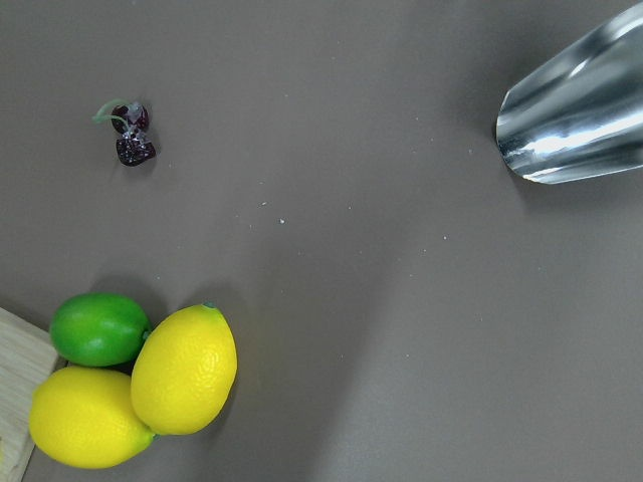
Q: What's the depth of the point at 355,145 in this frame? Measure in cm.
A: 33.8 cm
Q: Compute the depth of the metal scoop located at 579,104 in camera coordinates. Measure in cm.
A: 29.5 cm
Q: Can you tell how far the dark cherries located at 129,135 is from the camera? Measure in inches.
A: 13.8 in
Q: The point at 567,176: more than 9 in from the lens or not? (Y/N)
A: Y
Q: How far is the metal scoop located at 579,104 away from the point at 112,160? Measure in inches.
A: 13.5 in
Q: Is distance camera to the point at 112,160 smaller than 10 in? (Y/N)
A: N
